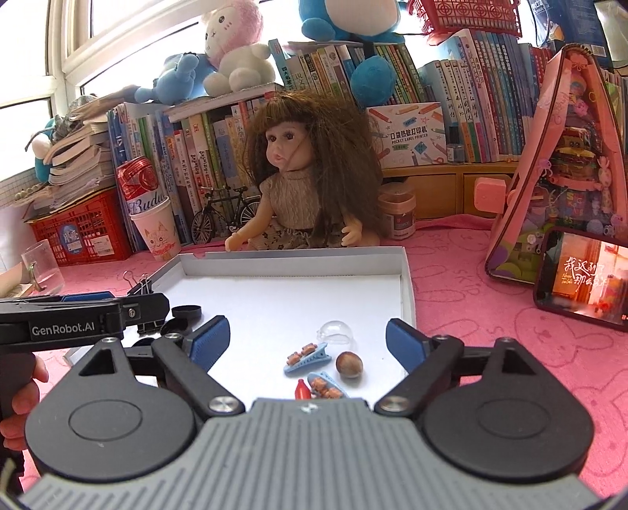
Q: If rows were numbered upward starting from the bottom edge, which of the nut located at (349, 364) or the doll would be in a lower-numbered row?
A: the nut
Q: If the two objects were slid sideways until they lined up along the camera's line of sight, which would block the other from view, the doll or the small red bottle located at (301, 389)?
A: the small red bottle
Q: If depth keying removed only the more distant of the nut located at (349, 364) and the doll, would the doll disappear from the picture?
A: yes
